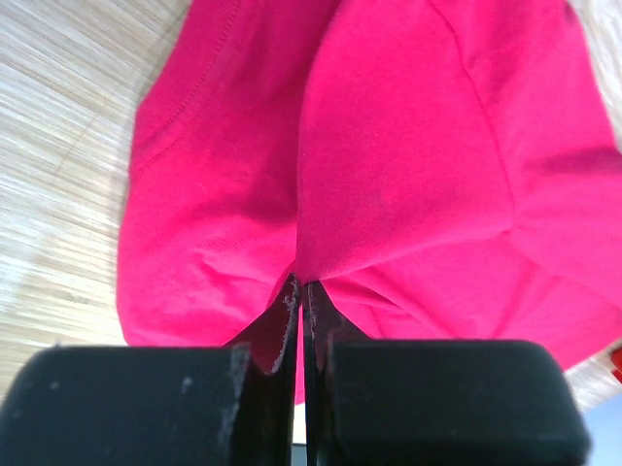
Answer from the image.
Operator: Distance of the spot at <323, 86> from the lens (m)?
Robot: 0.17 m.
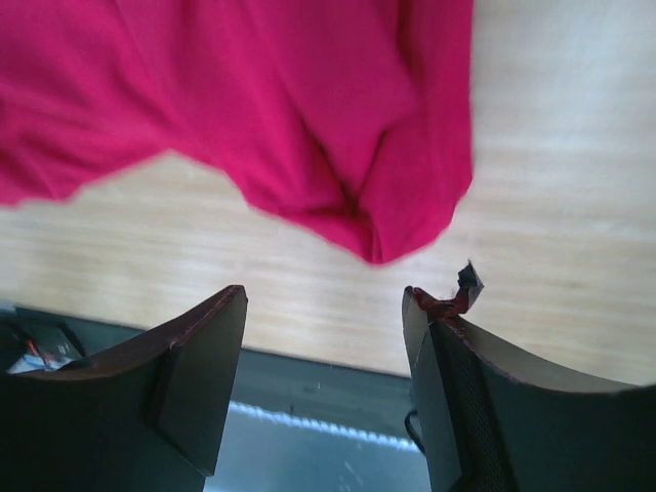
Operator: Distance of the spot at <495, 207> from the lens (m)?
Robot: 0.22 m.
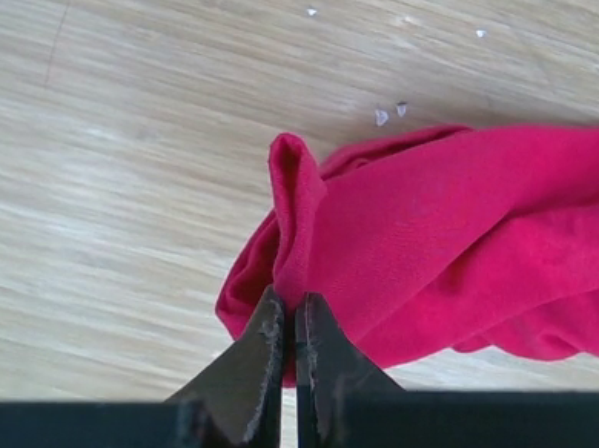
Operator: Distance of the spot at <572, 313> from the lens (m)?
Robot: 0.30 m.
